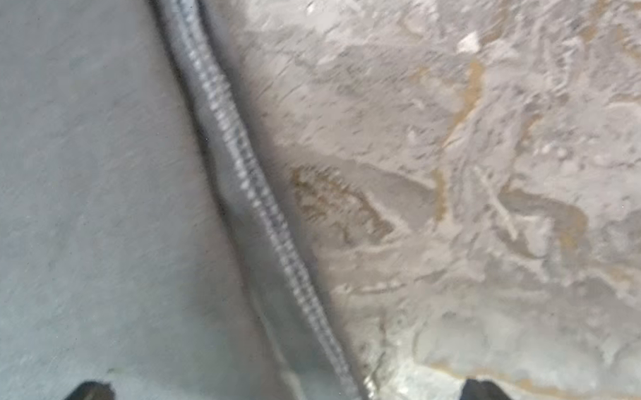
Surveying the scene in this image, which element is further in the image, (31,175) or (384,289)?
(384,289)

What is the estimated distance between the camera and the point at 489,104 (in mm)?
141

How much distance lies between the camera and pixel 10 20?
12.8cm

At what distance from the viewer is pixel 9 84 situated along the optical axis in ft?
0.41

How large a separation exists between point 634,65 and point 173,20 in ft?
0.44

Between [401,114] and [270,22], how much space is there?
0.158ft

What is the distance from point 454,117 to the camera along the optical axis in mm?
142

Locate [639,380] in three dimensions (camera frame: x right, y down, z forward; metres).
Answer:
(0.091, 0.047, 0.147)

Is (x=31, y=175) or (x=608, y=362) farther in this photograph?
(x=608, y=362)

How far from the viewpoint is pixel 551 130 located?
0.14 metres

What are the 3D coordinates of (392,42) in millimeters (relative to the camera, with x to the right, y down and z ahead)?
(21, -45, 141)

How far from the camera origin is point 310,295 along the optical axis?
0.14m

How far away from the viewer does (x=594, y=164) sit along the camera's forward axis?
14.1cm

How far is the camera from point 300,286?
0.14 metres

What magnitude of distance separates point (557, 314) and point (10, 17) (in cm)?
17.8

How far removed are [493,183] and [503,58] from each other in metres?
0.04

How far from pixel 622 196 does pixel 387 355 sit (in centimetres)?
8.1

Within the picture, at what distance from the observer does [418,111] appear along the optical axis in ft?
0.47

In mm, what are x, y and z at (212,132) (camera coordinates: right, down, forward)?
(-31, -19, 135)
